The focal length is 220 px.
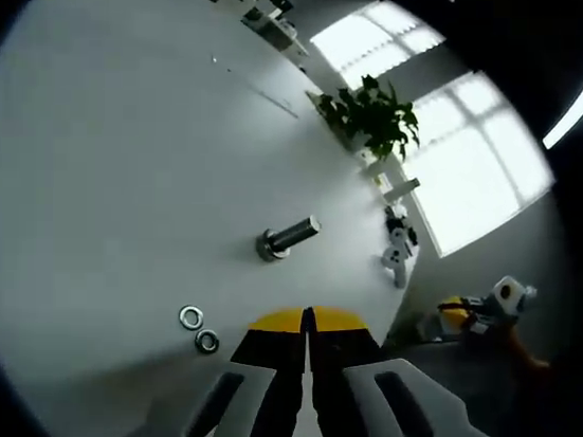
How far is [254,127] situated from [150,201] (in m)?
0.242

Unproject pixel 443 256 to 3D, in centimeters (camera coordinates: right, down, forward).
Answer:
(160.5, 42.5, 195.4)

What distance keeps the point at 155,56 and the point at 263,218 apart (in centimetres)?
28.5

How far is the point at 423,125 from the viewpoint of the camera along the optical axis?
215.0 centimetres

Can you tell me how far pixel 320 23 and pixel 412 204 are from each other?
3819mm

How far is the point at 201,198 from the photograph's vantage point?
203mm

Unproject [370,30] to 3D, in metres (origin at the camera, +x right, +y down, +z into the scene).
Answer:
(1.267, -3.115, 2.549)

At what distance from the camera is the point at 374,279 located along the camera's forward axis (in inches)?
18.35

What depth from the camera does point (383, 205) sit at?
1024mm

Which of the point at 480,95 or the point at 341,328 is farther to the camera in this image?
the point at 480,95

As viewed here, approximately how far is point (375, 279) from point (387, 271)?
5.68 inches

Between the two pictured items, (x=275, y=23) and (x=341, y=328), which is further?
(x=275, y=23)

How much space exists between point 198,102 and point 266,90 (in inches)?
10.79

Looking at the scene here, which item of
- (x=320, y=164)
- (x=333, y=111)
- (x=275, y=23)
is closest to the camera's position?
(x=320, y=164)

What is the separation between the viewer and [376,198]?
936 mm

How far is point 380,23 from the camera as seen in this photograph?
2.448 metres

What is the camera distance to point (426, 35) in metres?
2.029

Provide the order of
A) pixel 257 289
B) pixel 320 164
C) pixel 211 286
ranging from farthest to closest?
pixel 320 164, pixel 257 289, pixel 211 286

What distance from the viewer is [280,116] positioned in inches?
18.44

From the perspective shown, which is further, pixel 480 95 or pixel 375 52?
pixel 375 52

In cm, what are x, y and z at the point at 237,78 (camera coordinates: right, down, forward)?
(-11.4, -28.1, 38.2)

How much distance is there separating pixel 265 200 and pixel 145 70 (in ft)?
0.791

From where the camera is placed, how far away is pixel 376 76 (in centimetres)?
247.8
